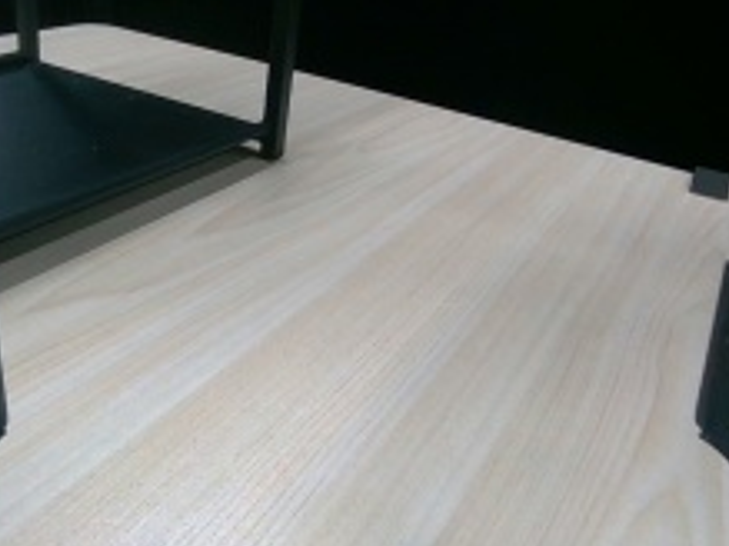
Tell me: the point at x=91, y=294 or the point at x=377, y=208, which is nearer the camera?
The point at x=91, y=294.
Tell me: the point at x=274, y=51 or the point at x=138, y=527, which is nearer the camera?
The point at x=138, y=527.
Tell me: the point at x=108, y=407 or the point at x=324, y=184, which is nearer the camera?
The point at x=108, y=407.
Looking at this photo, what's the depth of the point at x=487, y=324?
10.0 in.
